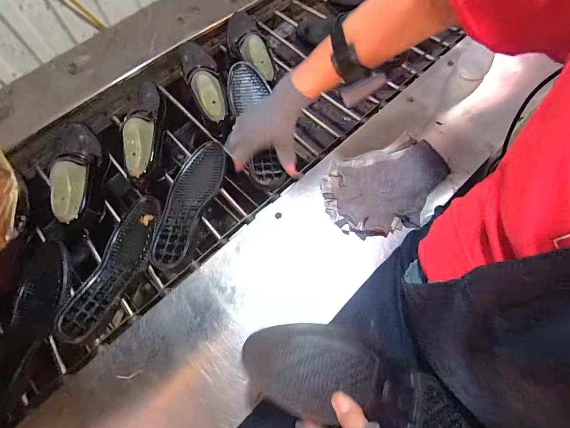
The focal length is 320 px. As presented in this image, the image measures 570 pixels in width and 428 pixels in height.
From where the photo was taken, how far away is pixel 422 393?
36.8 centimetres

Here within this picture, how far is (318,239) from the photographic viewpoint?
1.800 feet

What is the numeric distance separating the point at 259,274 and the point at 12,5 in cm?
80.6

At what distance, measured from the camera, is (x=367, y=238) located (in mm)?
533

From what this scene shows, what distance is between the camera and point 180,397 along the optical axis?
45.6 centimetres

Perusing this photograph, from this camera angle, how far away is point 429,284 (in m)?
0.369

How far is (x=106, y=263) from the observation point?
57.8cm

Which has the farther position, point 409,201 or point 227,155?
point 227,155

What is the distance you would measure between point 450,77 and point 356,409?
0.676 m

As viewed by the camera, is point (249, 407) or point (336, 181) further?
point (336, 181)

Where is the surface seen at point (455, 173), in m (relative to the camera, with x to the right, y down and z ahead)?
(0.309, -0.073, 0.573)

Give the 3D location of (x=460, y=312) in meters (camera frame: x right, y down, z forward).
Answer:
(0.179, 0.100, 0.321)

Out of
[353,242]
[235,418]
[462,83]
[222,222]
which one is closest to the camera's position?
[235,418]

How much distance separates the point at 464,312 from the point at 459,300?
0.012 metres

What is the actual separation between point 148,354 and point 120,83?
1.957 feet

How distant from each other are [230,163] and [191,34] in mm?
401

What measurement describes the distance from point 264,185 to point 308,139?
215mm

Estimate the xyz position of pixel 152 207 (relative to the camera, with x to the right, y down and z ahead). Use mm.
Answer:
(-267, -13, 633)

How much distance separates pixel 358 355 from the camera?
1.204 feet

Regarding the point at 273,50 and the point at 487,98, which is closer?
the point at 487,98

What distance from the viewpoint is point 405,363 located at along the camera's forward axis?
1.231 ft

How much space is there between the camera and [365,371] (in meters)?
0.360

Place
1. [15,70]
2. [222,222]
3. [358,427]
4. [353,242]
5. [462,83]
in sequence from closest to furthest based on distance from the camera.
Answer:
[358,427] < [353,242] < [222,222] < [462,83] < [15,70]
